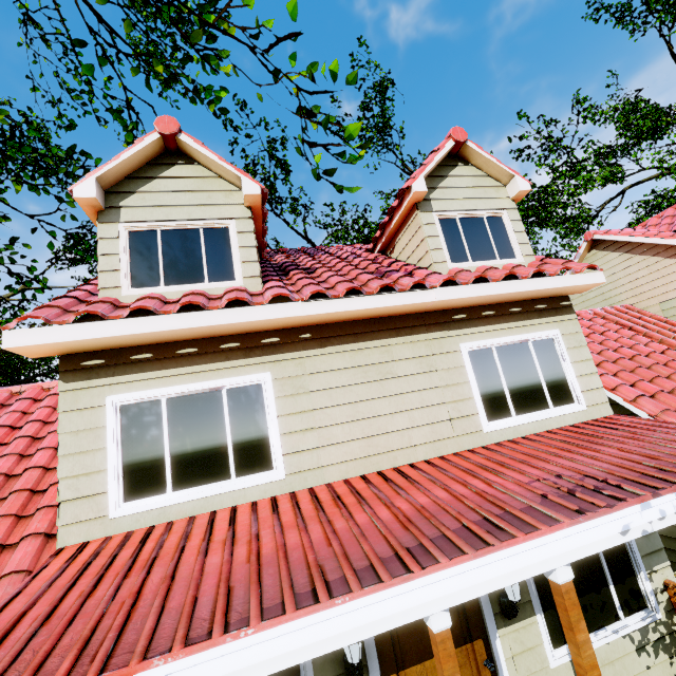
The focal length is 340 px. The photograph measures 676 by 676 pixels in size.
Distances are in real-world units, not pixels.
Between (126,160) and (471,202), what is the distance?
5715 millimetres

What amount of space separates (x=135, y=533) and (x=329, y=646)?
8.65 ft

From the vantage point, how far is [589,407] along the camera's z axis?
564 centimetres

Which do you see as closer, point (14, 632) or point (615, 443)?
point (14, 632)

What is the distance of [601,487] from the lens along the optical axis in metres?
3.38

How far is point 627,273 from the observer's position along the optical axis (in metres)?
11.6

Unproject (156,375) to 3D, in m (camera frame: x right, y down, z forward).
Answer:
(-2.33, 0.48, 4.35)

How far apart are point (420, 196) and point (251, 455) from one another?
5.00 metres

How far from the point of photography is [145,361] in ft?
14.4

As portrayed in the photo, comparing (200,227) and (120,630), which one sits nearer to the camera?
(120,630)

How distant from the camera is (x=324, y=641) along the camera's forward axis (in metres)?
2.31

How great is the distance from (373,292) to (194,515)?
11.8ft

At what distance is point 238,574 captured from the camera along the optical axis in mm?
2799

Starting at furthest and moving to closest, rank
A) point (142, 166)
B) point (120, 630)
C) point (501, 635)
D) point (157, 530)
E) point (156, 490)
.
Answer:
point (142, 166), point (501, 635), point (156, 490), point (157, 530), point (120, 630)

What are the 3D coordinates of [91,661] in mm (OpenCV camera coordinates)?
(-1549, 2033, 2123)

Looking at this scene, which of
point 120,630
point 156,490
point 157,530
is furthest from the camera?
point 156,490

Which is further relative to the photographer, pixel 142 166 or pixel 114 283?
pixel 142 166

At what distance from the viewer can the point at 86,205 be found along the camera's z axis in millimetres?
4652

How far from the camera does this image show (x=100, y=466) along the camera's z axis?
3.96 metres

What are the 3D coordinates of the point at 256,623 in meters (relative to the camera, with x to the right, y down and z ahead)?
(-0.54, 1.87, 2.21)

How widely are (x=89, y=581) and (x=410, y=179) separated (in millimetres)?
6739

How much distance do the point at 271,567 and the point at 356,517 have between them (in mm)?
984

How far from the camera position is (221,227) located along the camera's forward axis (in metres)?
5.16
